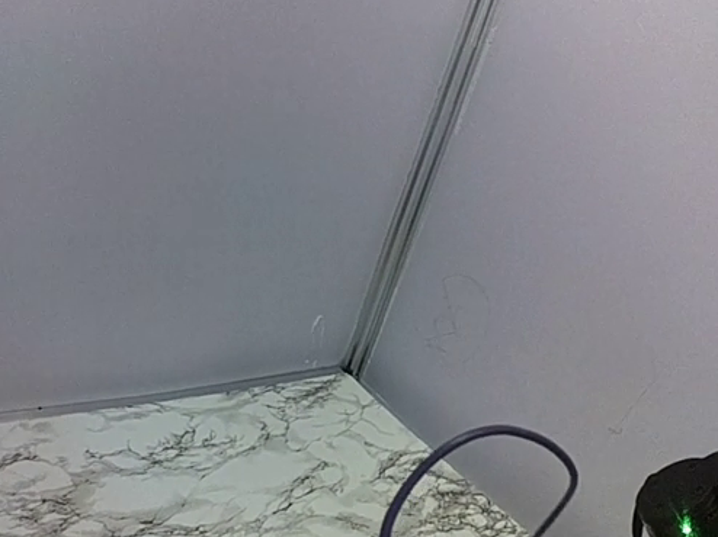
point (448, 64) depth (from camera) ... 73 cm
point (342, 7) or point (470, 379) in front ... point (342, 7)
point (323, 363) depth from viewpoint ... 85 cm
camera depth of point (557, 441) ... 61 cm
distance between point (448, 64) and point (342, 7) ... 22 cm
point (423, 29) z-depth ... 67 cm
